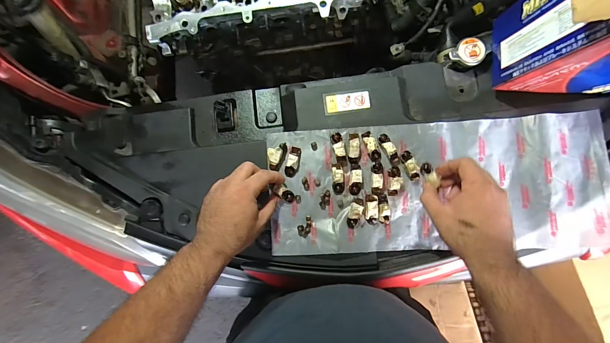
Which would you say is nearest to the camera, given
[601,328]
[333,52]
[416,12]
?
[416,12]

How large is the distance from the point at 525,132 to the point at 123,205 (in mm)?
593

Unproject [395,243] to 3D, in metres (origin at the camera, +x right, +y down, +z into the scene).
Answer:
(0.132, 0.106, 0.438)

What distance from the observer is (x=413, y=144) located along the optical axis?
44.2cm

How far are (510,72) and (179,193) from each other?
501 millimetres

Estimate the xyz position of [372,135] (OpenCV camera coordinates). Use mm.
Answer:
(97, -51, 434)

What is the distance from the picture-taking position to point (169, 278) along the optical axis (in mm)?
321

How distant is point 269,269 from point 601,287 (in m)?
1.126

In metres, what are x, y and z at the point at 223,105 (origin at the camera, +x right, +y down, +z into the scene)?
(-0.130, -0.106, 0.481)

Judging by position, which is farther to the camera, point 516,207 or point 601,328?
point 601,328

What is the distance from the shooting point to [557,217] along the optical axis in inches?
16.19

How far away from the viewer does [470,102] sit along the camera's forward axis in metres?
0.462

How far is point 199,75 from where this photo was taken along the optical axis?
4.744ft

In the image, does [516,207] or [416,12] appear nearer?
[516,207]

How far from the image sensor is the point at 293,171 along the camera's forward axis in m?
0.446

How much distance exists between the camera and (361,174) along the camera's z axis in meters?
0.432

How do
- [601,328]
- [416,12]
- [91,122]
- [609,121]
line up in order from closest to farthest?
[609,121] < [91,122] < [416,12] < [601,328]

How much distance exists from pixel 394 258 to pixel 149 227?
0.368 meters

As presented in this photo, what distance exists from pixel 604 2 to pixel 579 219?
0.277m

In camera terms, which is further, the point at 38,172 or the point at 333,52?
the point at 333,52

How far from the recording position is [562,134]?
414 millimetres

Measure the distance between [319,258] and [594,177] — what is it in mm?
388

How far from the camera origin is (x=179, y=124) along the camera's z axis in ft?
1.595
